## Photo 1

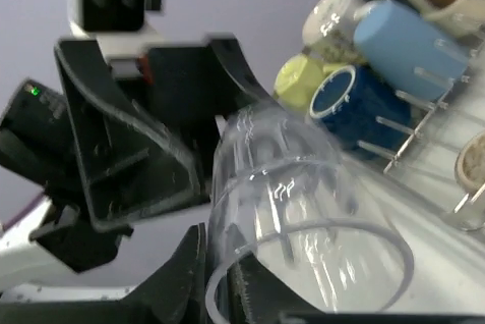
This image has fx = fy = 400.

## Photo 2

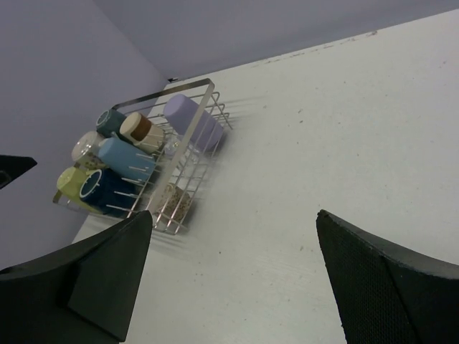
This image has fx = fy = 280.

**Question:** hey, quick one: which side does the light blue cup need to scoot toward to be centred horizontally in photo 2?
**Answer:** right

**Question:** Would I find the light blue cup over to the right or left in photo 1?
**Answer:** right

